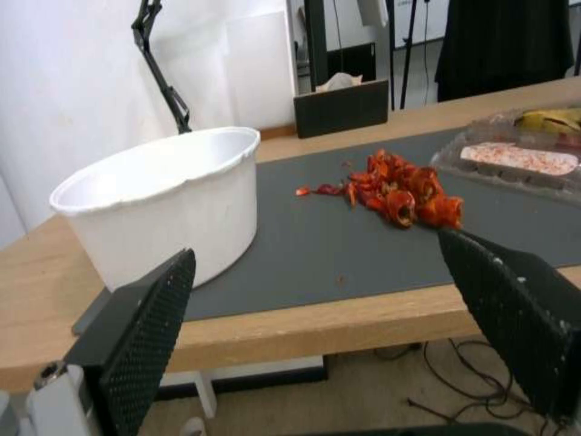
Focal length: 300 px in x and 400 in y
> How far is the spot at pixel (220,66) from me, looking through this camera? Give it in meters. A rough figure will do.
0.80
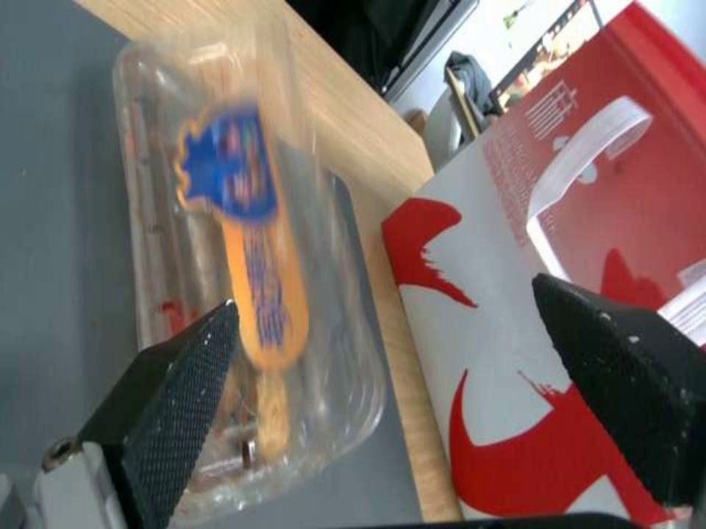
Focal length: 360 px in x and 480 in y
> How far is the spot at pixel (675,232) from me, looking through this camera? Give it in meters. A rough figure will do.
0.24
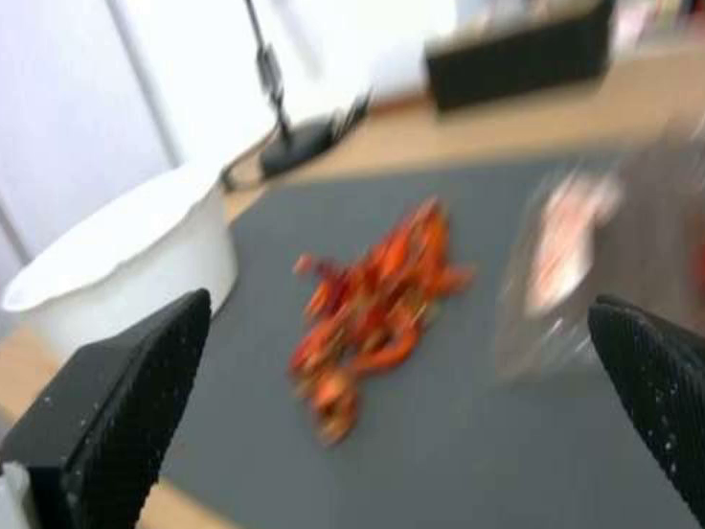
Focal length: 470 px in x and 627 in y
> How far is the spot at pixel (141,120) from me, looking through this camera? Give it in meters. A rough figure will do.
1.24
